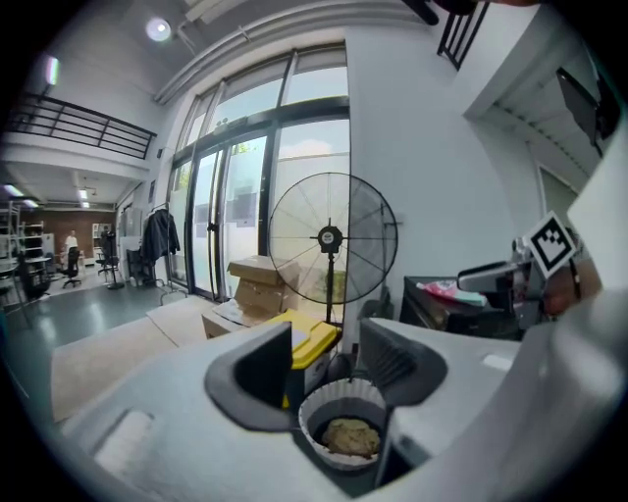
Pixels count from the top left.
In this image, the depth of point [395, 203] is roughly 102.0 cm.
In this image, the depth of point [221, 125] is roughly 160.4 cm.
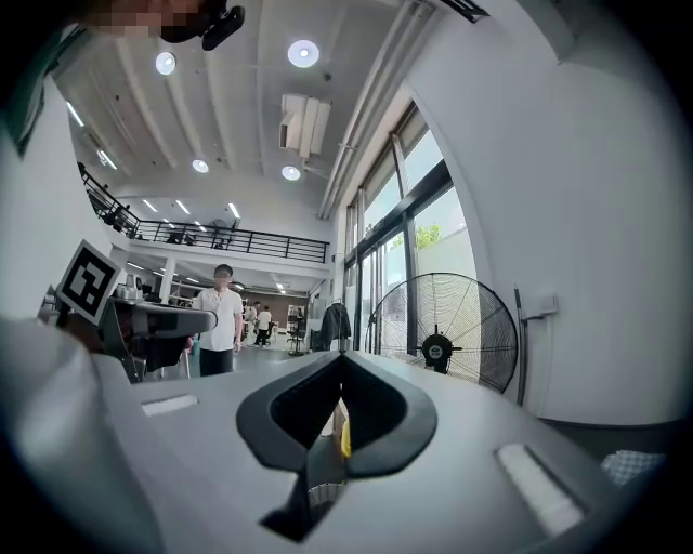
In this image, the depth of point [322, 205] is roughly 502.4 cm.
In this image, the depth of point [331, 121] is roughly 284.3 cm.
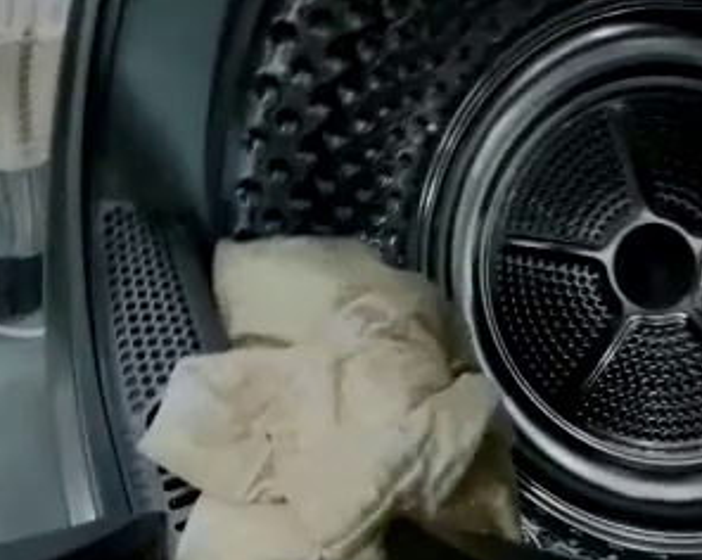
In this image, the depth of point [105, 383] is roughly 13.1 cm.
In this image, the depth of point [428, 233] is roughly 47.9 cm.
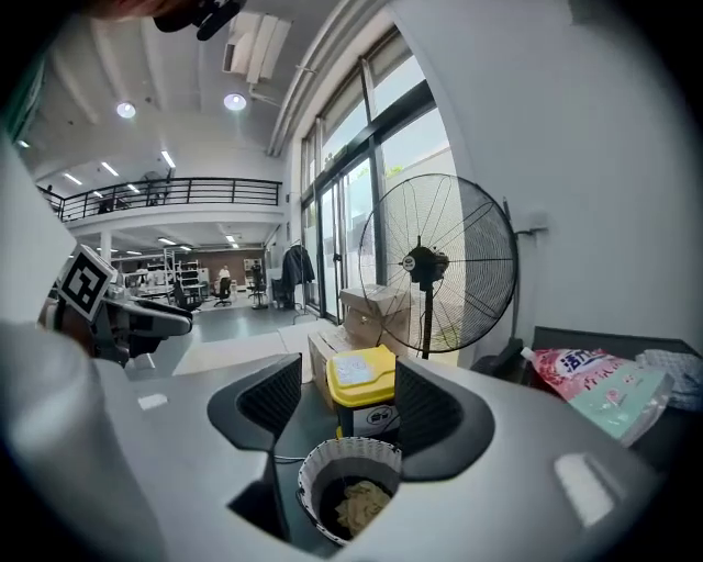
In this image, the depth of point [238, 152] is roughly 350.3 cm.
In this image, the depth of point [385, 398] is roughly 56.5 cm.
